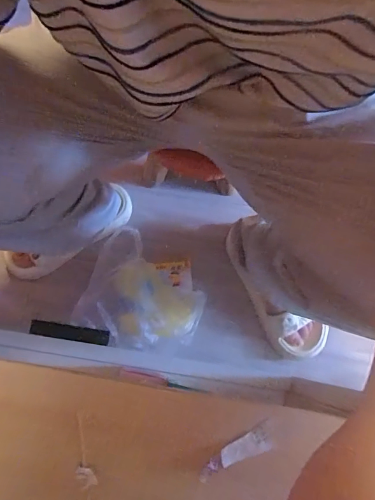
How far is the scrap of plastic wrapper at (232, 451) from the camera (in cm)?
26.5
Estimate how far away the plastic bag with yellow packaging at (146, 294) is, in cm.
71.9
